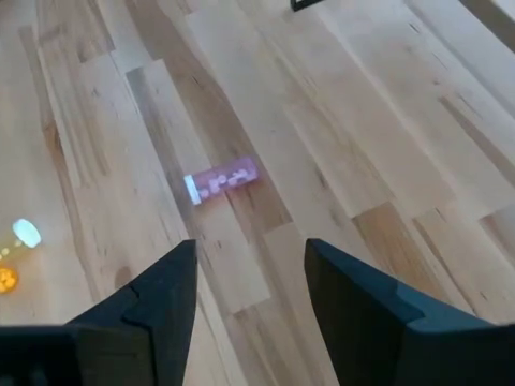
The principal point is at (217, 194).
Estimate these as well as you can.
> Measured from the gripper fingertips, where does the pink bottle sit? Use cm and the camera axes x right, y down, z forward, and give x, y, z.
(-2.4, -2.8, 20.5)
